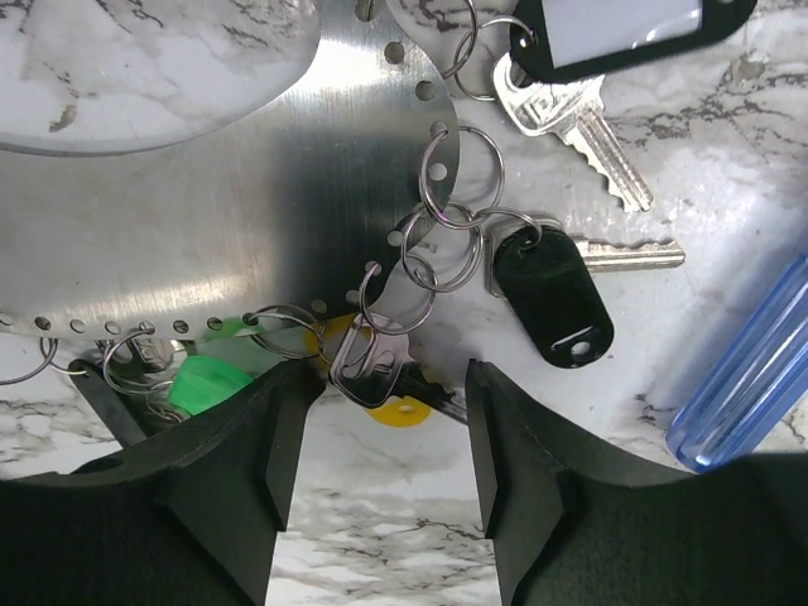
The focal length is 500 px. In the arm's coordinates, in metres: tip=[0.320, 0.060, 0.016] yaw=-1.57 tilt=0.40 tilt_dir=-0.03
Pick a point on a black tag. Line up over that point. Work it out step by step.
Black tag: at (546, 280)
Spot straight below the gripper: (385, 371)
Error right in the image: about 0.044 m
Error up in the image: about 0.031 m
Image right, in the arm's axes = (cos(yaw), sin(yaw)) = (cos(-1.57), sin(-1.57)) = (0.001, -1.000)
Image up, in the arm's axes = (-sin(yaw), cos(yaw)) = (1.000, 0.001)
Move = error right * image right + error up * image up = 0.044 * (0.001, -1.000) + 0.031 * (1.000, 0.001) = (0.031, -0.044) m
Target = tip + move = (0.320, 0.060) + (0.031, -0.044) = (0.351, 0.016) m
Distance to move = sqrt(0.031^2 + (-0.044)^2) = 0.054 m
Lined up to begin with (within 0.02 m)? 0.054 >= 0.02, so no
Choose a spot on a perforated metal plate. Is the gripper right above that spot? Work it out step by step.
Perforated metal plate: at (265, 211)
Spot straight below the gripper: (385, 371)
Error right in the image: about -0.029 m
Error up in the image: about 0.049 m
Image right, in the arm's axes = (cos(yaw), sin(yaw)) = (cos(-1.57), sin(-1.57)) = (0.001, -1.000)
Image up, in the arm's axes = (-sin(yaw), cos(yaw)) = (1.000, 0.001)
Move = error right * image right + error up * image up = -0.029 * (0.001, -1.000) + 0.049 * (1.000, 0.001) = (0.049, 0.029) m
Target = tip + move = (0.320, 0.060) + (0.049, 0.029) = (0.369, 0.089) m
Distance to move = sqrt(0.049^2 + 0.029^2) = 0.057 m
Lined up (within 0.02 m)? 0.057 >= 0.02, so no
